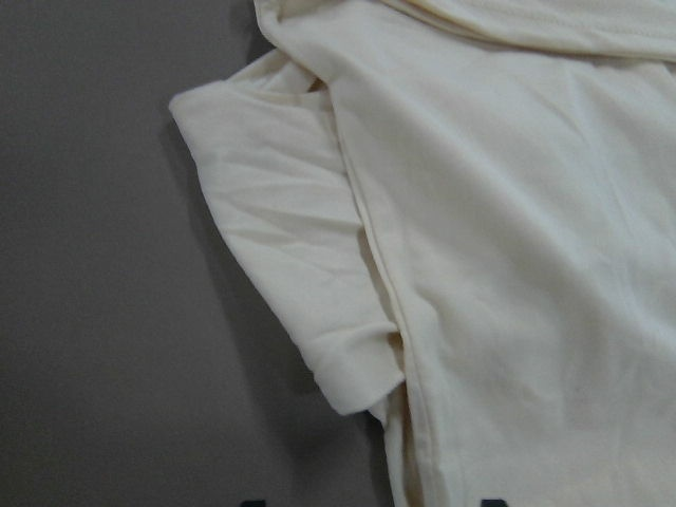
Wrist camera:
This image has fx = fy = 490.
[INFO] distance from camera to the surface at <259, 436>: 17.0 cm
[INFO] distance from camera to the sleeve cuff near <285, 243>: 17.7 cm
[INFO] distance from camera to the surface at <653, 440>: 20.2 cm
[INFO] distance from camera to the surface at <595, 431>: 19.7 cm
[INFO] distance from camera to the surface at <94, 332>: 16.6 cm
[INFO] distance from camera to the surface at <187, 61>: 19.7 cm
